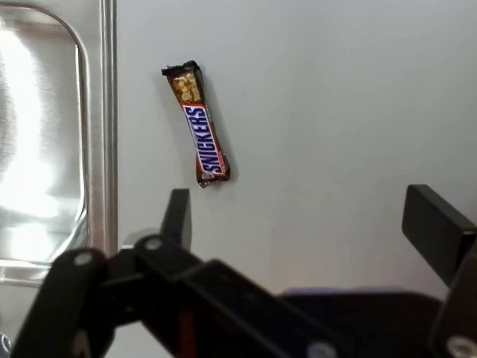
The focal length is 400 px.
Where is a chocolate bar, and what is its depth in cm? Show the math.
Pixel: (183, 75)
Edges: (179, 65), (217, 180)
Span in pixels = √((217 - 179)² + (180 - 65)²) = 121 px
Physical span ≈ 12.2 cm
Depth = focal length · physical span / span in pixels = 400 · 12.2 / 121 = 40.3 cm
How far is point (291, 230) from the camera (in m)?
0.466
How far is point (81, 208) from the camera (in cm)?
55.3
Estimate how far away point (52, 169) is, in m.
0.542
